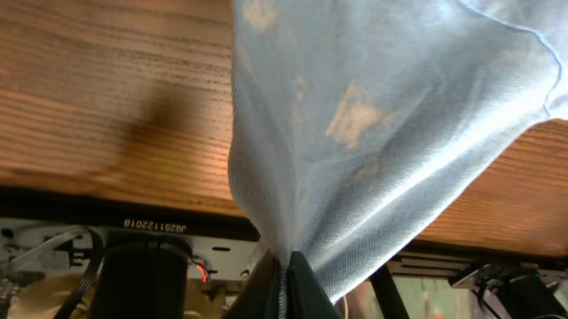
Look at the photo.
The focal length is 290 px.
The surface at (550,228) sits 388 millimetres from the camera.
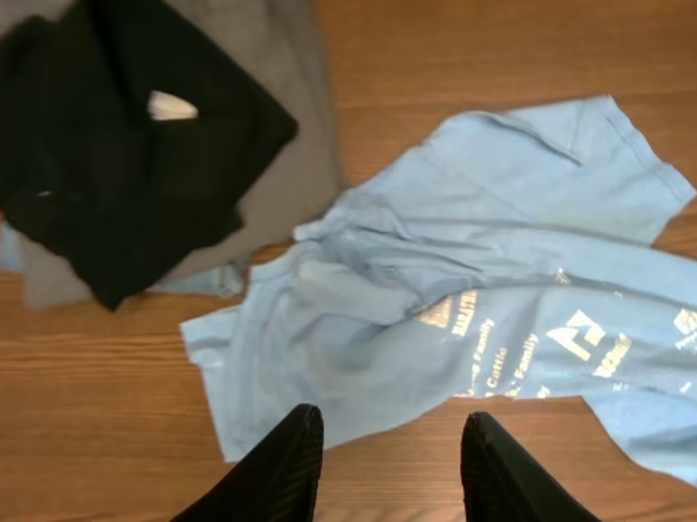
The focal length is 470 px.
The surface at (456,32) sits 446 millimetres from the camera.
